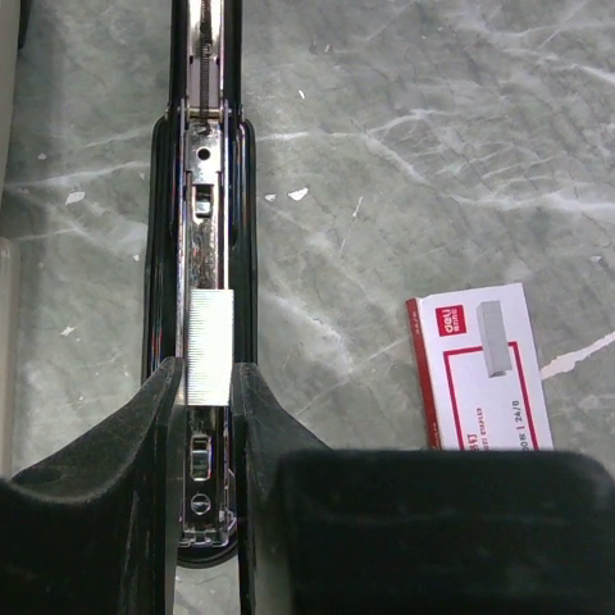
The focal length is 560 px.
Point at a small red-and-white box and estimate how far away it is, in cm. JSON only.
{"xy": [482, 393], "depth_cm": 19.0}
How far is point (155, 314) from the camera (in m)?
0.191
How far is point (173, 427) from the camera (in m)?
0.107
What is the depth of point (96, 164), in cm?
20.6
